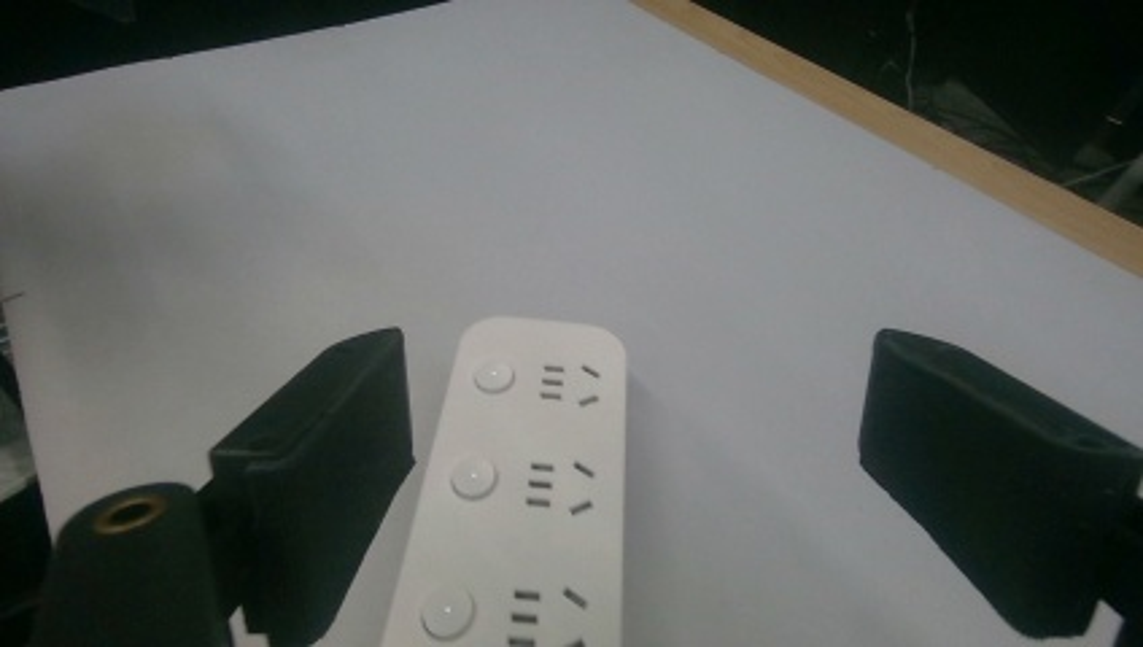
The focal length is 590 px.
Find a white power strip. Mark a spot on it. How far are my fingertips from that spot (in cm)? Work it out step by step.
Where the fingertips would meet: at (617, 357), depth: about 11.2 cm
White power strip: at (510, 583), depth: about 17.6 cm
Ahead = object depth - fingertip depth = 17.6 - 11.2 = 6.4 cm
Right of the fingertips: about -2.7 cm
Down from the fingertips: about 7.2 cm
Distance = sqrt(ahead^2 + right^2 + down^2) = sqrt(6.4^2 + (-2.7)^2 + 7.2^2) = 10.0 cm
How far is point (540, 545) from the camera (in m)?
0.184
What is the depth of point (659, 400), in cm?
26.3
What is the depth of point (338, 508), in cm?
7.3
